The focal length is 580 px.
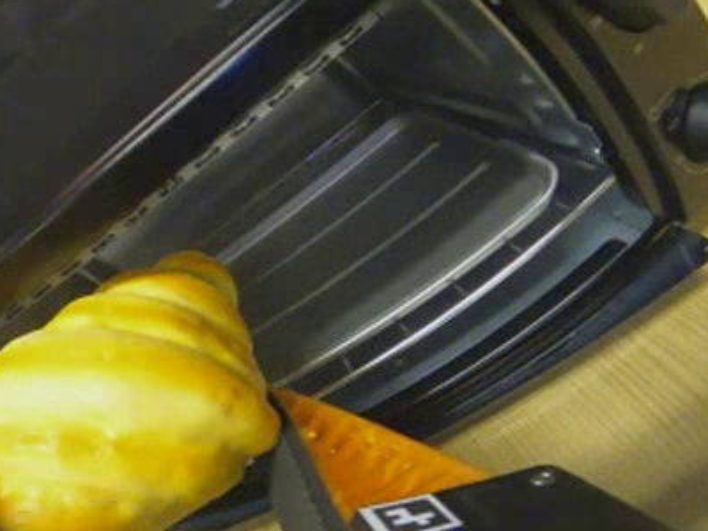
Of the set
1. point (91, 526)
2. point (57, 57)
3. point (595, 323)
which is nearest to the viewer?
point (91, 526)

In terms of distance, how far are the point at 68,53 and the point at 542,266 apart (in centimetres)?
63.3

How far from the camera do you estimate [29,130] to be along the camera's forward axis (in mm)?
629

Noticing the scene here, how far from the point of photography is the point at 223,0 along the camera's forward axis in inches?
24.62

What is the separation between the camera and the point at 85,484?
0.325 feet

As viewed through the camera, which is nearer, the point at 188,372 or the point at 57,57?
the point at 188,372

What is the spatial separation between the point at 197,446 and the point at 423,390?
0.415 feet

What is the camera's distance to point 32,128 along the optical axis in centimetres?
62.9

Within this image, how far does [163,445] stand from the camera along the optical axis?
0.109 metres

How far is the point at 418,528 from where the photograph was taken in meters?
0.084

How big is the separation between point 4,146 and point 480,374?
67.9cm

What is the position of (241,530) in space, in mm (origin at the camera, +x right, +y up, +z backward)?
(-39, -142, -242)

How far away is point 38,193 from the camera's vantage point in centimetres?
67.7

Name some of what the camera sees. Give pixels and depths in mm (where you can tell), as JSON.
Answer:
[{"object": "golden croissant-shaped bread", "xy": [117, 416], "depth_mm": 106}, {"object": "black toaster oven", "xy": [388, 142]}]

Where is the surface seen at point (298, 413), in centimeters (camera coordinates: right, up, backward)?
(-1.2, -4.2, -14.0)

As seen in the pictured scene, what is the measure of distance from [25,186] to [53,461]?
27.57 inches

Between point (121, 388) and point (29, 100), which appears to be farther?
point (29, 100)

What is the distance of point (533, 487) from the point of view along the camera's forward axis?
0.313 ft
